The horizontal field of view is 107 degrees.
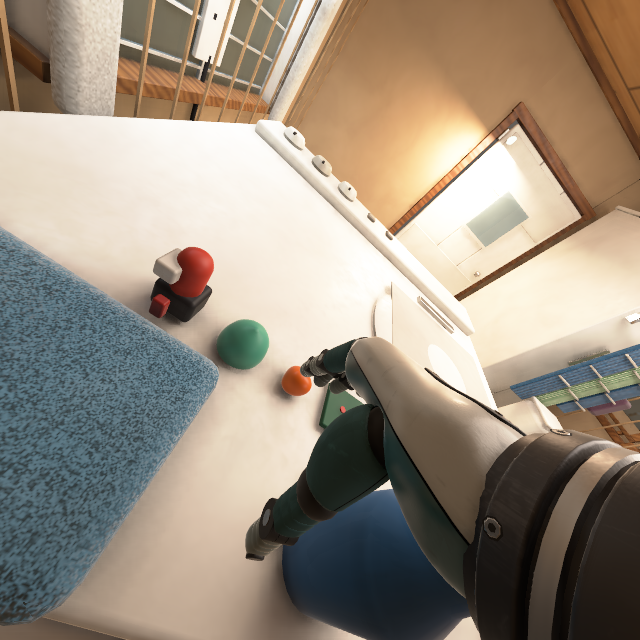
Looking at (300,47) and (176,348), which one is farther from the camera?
(300,47)

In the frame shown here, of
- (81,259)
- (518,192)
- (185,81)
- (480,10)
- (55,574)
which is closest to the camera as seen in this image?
(55,574)

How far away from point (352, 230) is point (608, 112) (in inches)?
104.17

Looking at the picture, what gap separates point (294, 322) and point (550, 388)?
2354 millimetres

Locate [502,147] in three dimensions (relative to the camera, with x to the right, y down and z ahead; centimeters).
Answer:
(160.9, -152.1, 208.6)

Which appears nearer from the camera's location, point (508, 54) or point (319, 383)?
point (319, 383)

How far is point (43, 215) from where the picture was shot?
31.7cm

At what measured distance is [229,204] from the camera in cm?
59.4

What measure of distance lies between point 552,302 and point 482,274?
84.6 centimetres

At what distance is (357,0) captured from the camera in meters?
1.850

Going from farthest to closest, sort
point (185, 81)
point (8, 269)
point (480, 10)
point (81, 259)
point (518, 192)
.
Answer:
point (518, 192) → point (480, 10) → point (185, 81) → point (81, 259) → point (8, 269)

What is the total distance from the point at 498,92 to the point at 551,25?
402mm

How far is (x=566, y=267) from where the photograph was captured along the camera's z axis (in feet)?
7.050

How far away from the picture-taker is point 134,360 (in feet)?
0.794

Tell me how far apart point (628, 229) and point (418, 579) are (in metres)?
3.145

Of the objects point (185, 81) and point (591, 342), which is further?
point (591, 342)

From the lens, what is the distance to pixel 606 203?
7.355 ft

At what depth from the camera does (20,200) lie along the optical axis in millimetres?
309

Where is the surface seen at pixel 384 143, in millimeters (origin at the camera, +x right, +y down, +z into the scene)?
(639, -1749, 2344)

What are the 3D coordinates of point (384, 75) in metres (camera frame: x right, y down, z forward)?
(0.562, -2.131, 2.062)

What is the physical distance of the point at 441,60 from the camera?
1.938 meters

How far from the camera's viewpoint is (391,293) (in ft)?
2.943

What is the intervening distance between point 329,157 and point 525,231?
217.9 centimetres
